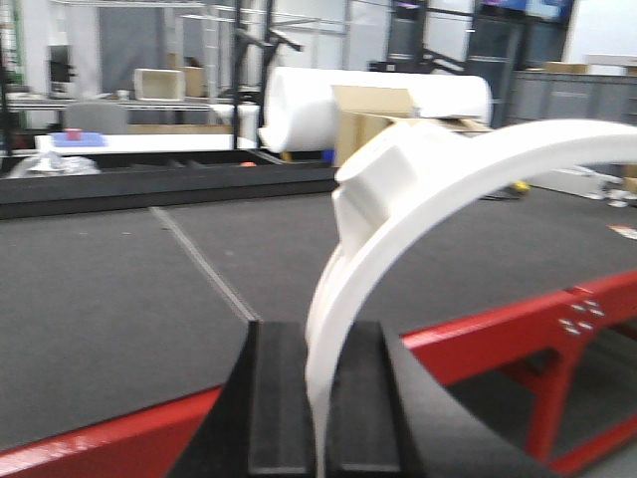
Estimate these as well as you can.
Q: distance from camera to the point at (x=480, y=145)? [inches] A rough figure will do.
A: That's 4 inches.
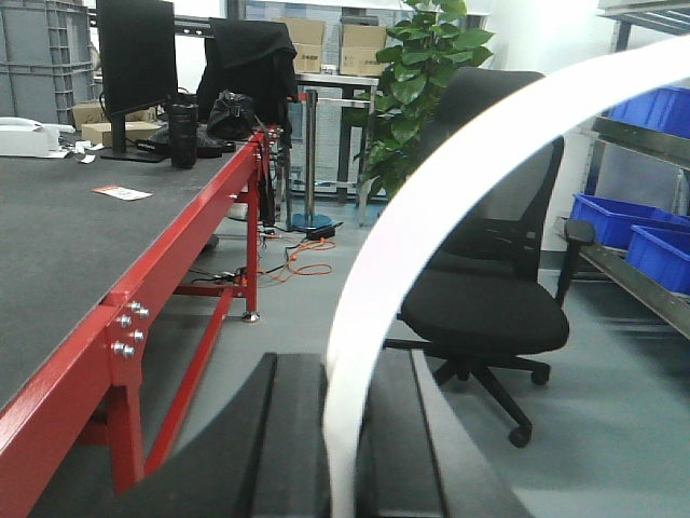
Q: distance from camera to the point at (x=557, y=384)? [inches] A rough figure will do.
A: That's 78 inches.
